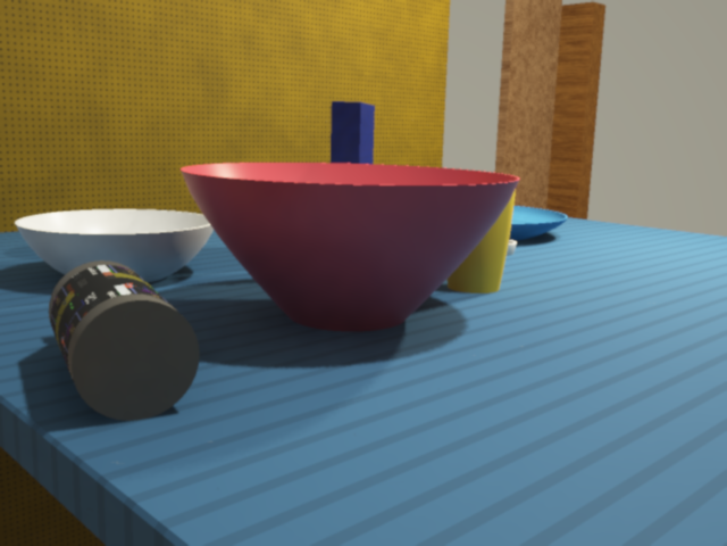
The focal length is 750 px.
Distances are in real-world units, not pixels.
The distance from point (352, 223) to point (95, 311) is 16 centimetres.
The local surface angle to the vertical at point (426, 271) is 38 degrees.
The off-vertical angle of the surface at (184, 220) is 24 degrees.
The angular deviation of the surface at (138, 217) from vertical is 24 degrees.
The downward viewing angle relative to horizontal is 11 degrees.
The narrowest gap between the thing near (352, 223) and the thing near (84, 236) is 6 centimetres.
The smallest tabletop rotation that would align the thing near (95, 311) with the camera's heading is 28 degrees.
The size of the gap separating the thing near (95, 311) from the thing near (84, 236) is 12 centimetres.
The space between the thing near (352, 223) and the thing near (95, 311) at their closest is 7 centimetres.
